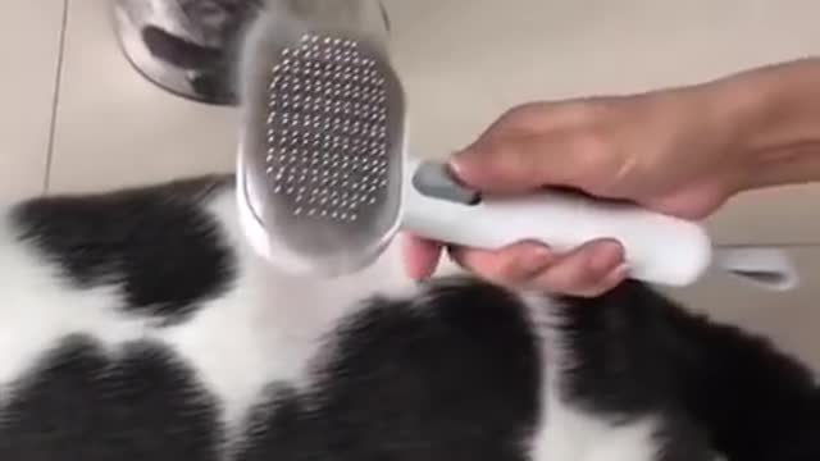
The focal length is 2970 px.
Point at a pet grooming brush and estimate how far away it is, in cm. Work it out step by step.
Position in the image: (372, 179)
Endpoints: (245, 118), (698, 275)
Apparent span = sqrt((698 - 245)**2 + (275 - 118)**2) = 479 px
Actual span ~ 17.9 cm
Depth = focal length * actual span / apparent span = 2970 * 17.9 / 479 = 111.0 cm
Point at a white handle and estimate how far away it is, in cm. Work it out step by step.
Position in the image: (564, 228)
Endpoints: (405, 202), (710, 251)
Apparent span = sqrt((710 - 405)**2 + (251 - 202)**2) = 309 px
Actual span ~ 11.8 cm
Depth = focal length * actual span / apparent span = 2970 * 11.8 / 309 = 113.4 cm
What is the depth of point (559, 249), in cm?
113.4
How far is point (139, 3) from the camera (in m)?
1.28
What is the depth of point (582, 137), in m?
1.15
